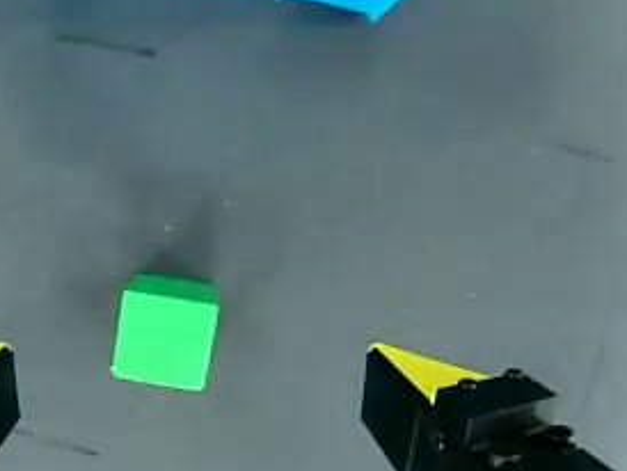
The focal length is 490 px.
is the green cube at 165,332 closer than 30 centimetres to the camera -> Yes
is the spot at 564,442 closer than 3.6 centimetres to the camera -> No
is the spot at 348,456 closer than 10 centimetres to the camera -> No
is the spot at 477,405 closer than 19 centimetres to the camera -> Yes
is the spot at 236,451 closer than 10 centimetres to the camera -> No
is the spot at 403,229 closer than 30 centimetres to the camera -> Yes
